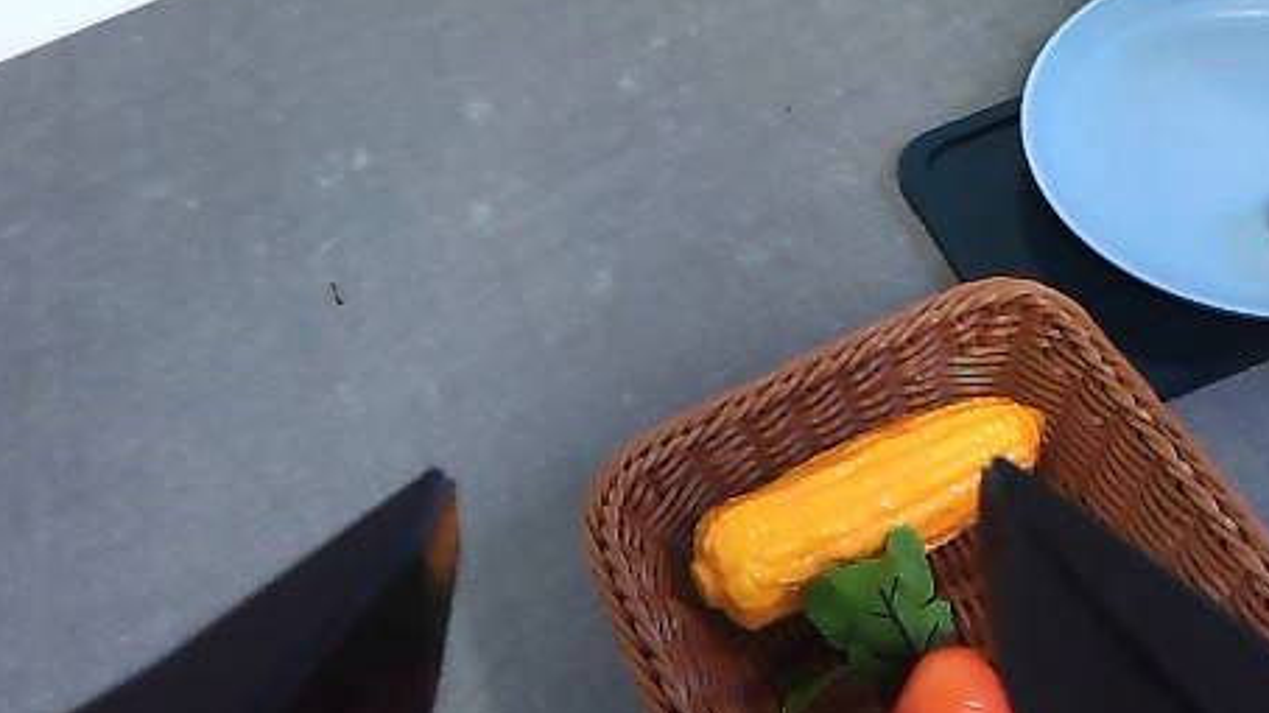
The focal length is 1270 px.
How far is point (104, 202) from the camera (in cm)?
68.8
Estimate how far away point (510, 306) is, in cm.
59.7
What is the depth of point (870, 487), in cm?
44.3
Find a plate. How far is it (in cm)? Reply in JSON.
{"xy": [1225, 79], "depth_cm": 60.2}
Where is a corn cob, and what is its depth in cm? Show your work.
Position in the image: (834, 507)
Opposite edges: (696, 584), (1043, 423)
Apparent size = sqrt((1043 - 696)^2 + (584 - 423)^2) = 383 px
Real size ≈ 13.9 cm
Distance = focal length * real size / apparent size = 1270 * 13.9 / 383 = 46.1 cm
